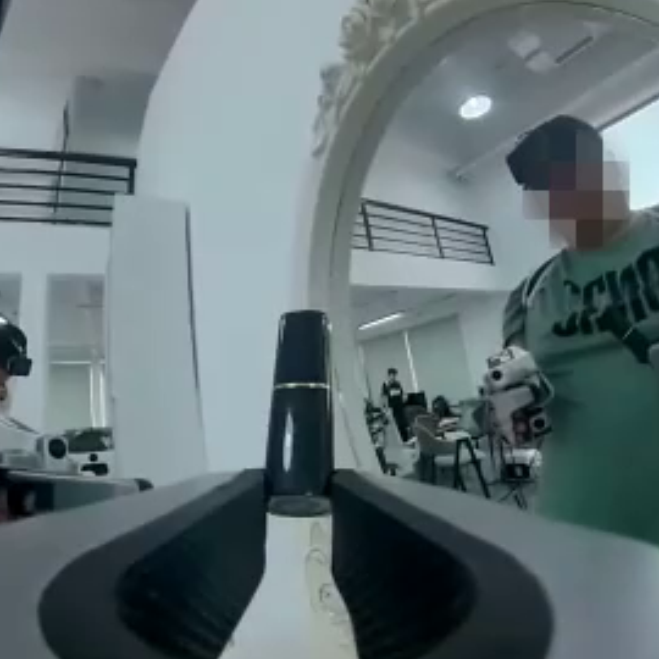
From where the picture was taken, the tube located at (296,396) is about 5 inches away.
